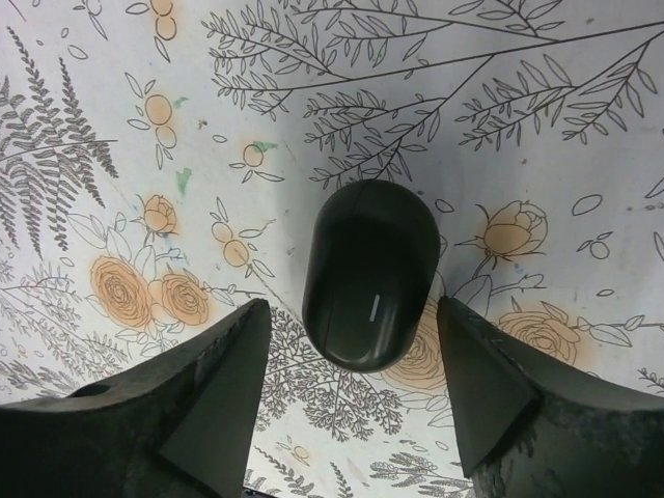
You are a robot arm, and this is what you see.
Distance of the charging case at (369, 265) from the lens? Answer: The range from the camera to the charging case at (369, 265) is 12.6 centimetres.
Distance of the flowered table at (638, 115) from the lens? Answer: The range from the camera to the flowered table at (638, 115) is 10.7 centimetres.
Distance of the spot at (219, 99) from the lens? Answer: The range from the camera to the spot at (219, 99) is 15.8 centimetres.
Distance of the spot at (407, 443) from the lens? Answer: The range from the camera to the spot at (407, 443) is 18.1 centimetres.
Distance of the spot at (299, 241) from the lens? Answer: The range from the camera to the spot at (299, 241) is 16.6 centimetres.
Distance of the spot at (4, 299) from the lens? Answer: The range from the camera to the spot at (4, 299) is 27.5 centimetres.
